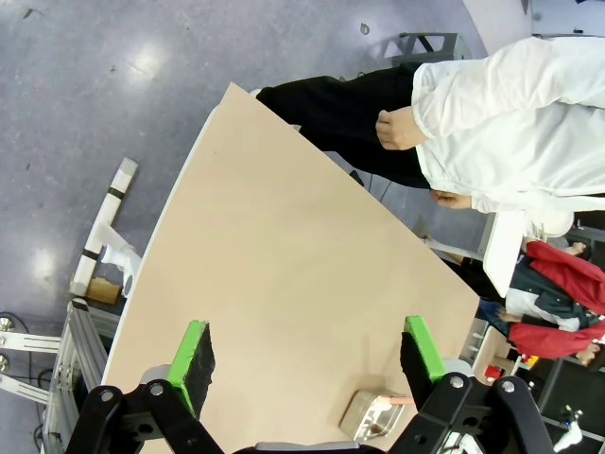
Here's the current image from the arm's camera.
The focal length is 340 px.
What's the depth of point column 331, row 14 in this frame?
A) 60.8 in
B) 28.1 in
A
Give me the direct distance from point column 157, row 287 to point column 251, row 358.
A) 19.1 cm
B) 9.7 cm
A
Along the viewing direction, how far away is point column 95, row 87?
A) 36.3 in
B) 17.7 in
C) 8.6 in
A
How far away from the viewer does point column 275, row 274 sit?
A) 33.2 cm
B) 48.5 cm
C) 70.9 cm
B
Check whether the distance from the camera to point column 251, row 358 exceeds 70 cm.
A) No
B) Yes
A
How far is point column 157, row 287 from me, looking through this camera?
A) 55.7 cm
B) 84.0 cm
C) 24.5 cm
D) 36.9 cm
D
